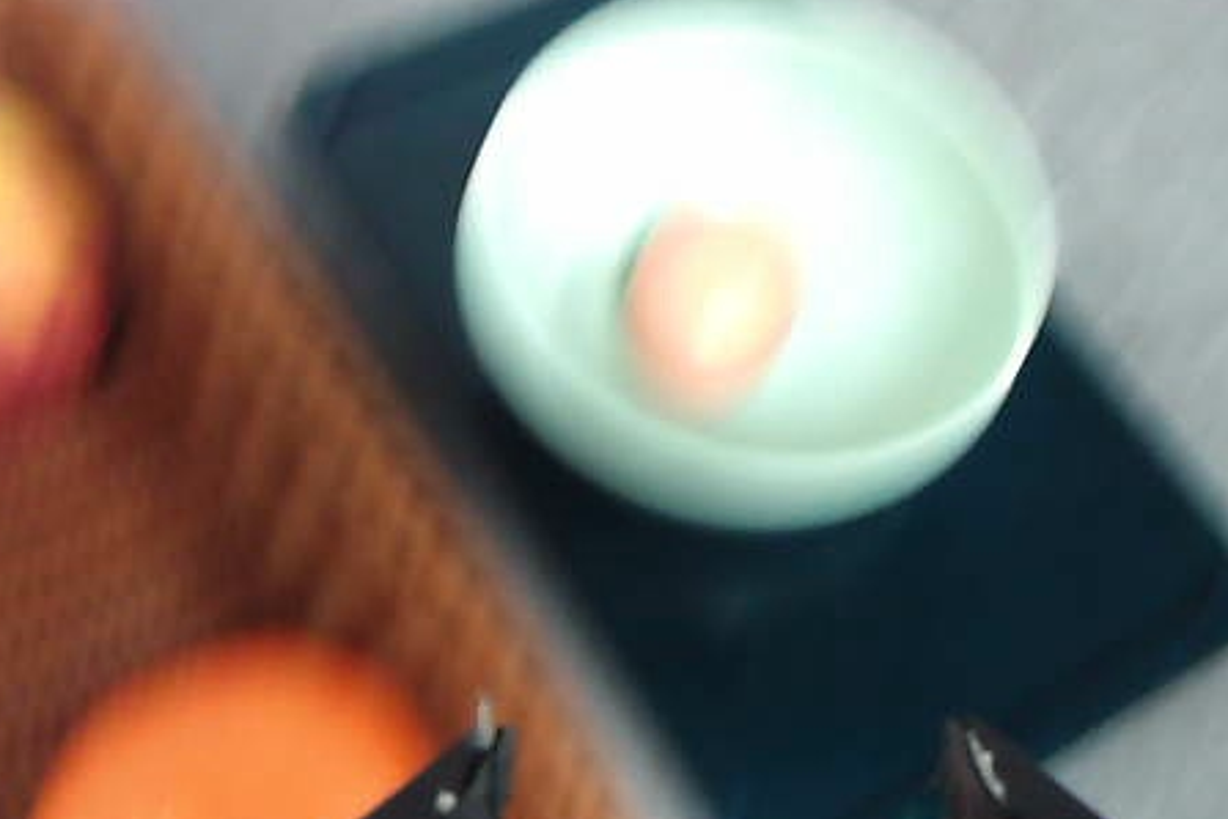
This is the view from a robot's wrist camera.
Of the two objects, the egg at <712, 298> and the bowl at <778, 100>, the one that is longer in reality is the bowl.
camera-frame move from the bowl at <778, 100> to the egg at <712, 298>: 18 millimetres left, 56 millimetres down and 11 millimetres back
